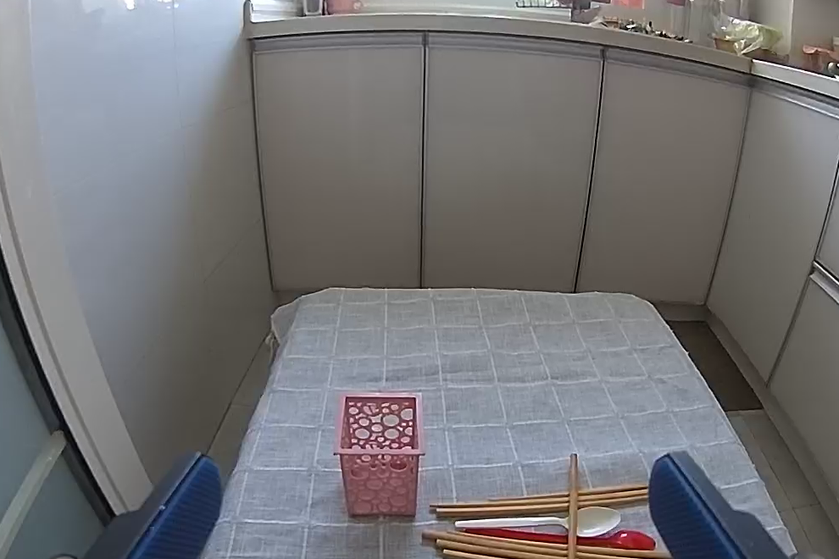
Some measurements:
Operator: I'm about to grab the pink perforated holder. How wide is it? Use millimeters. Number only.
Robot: 68
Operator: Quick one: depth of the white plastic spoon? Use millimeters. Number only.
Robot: 447
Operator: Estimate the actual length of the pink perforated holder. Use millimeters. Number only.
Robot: 112
